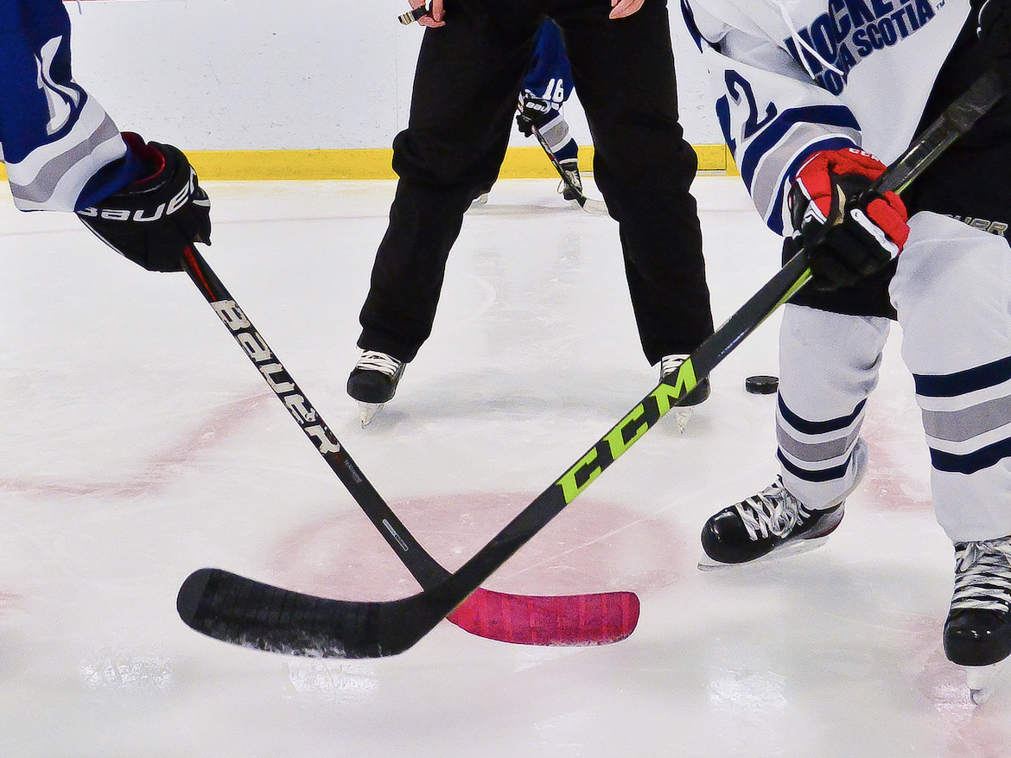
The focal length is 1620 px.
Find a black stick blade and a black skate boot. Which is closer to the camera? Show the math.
Black stick blade: pixel (304, 617), depth ≈ 209.2 cm
Black skate boot: pixel (766, 528), depth ≈ 238.0 cm
Comparison: 209.2 < 238.0
Closer to the camera: black stick blade
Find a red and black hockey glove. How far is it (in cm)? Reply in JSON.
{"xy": [845, 218], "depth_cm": 199.9}
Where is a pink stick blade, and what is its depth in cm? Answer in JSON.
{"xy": [548, 619], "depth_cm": 214.8}
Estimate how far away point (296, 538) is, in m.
2.53
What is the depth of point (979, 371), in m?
2.03
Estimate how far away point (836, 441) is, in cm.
235.2
